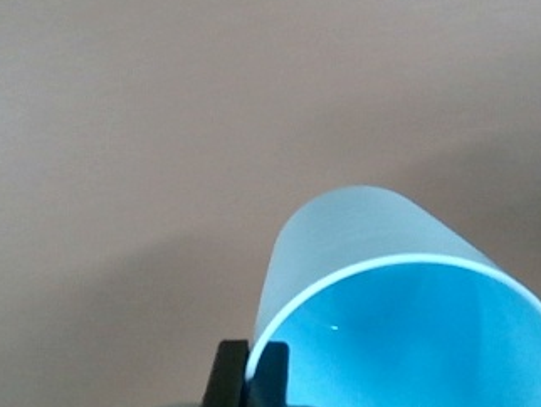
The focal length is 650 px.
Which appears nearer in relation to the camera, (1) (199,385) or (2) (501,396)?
(2) (501,396)

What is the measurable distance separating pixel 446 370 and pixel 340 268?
7.8cm

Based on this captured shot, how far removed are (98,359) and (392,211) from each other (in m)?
0.230

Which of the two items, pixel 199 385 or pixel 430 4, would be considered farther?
pixel 199 385

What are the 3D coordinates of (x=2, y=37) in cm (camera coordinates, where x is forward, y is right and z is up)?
(33.7, -13.9, 8.6)

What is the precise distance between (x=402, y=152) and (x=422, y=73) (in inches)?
1.78

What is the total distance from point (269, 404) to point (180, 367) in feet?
0.808

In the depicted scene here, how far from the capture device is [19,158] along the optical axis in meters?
0.348

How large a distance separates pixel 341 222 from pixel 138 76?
0.196m

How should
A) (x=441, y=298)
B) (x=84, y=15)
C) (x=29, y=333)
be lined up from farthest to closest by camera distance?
(x=29, y=333)
(x=84, y=15)
(x=441, y=298)

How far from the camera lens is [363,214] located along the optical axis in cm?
19.2

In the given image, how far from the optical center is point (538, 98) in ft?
1.183

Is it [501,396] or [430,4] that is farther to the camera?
[430,4]

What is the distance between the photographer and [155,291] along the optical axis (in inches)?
14.33

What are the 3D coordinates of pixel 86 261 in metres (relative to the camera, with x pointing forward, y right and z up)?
(0.359, -0.099, -0.031)

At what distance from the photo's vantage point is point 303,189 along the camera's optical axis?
360mm

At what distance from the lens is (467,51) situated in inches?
13.91

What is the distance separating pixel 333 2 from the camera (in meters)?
0.345

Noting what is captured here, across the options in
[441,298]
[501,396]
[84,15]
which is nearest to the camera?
[501,396]

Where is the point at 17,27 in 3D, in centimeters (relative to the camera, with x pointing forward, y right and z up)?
(33.7, -13.2, 9.2)

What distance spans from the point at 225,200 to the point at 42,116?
10.7 cm

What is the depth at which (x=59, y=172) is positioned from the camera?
0.351 meters

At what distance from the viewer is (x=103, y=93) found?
1.133 feet
